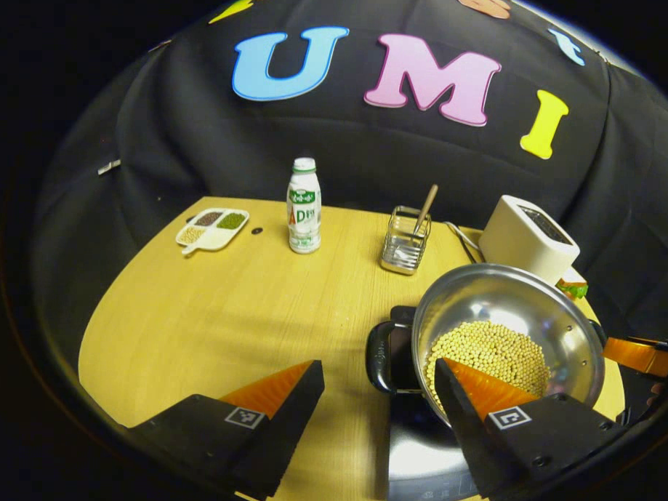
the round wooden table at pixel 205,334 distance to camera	309 millimetres
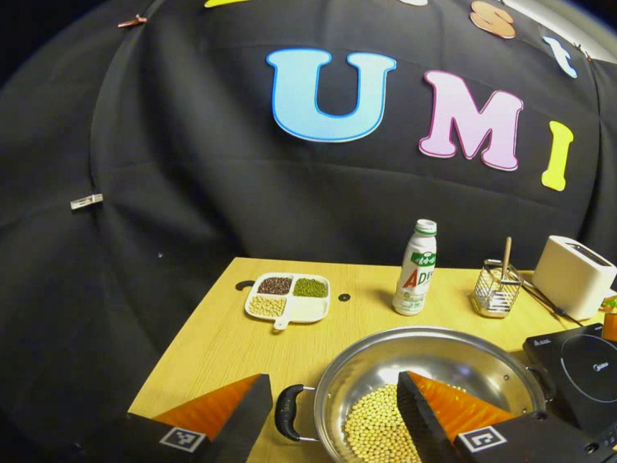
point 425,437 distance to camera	67 millimetres
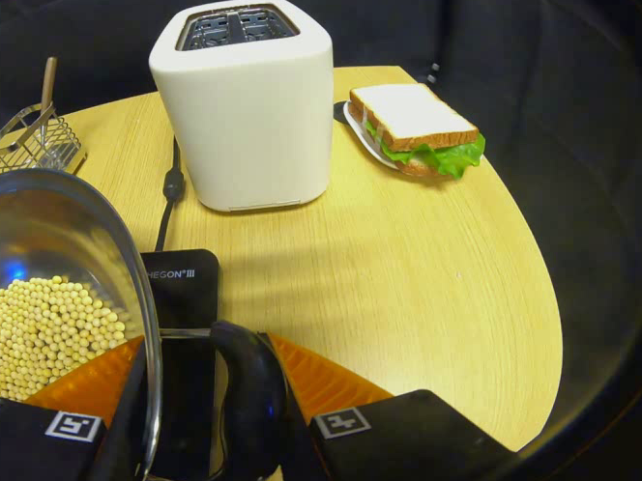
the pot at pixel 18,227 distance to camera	138 millimetres
